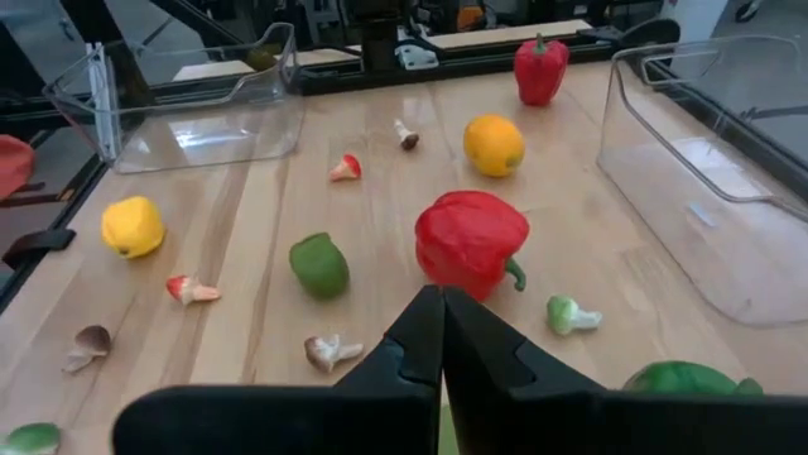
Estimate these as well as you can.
how far away is the green pepper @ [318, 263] from the gripper's fingertips in x, y and z? use millimeters and camera axes x right, y down, z forward, measuring from the fingertips.
(-80, 7, 208)
Describe the yellow lemon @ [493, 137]'s position with the gripper's fingertips as the reference point: three values x, y, z in millimeters, camera axes x right, y down, z forward.
(74, -111, 299)
